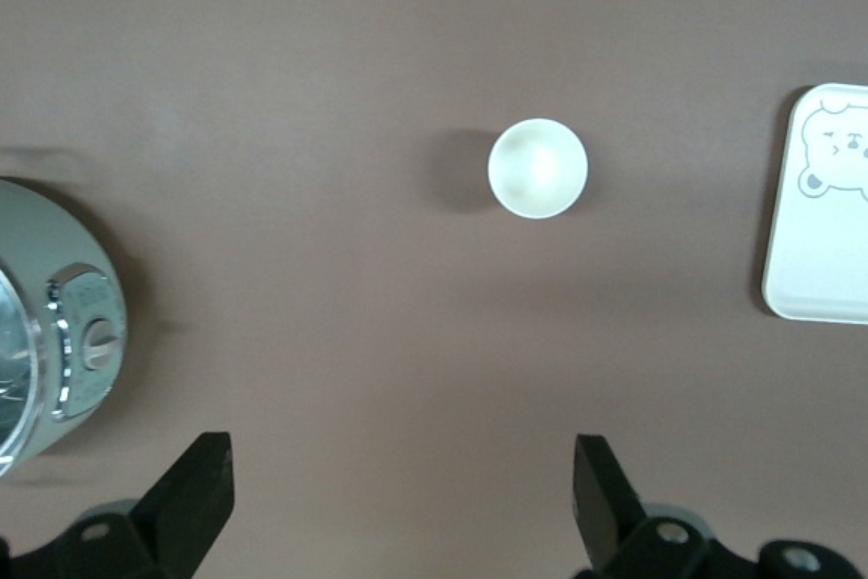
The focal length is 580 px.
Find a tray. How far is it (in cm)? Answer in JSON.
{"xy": [852, 257], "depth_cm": 55.2}
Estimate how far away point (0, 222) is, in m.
0.43
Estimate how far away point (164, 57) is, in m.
0.51
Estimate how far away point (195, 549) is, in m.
0.13
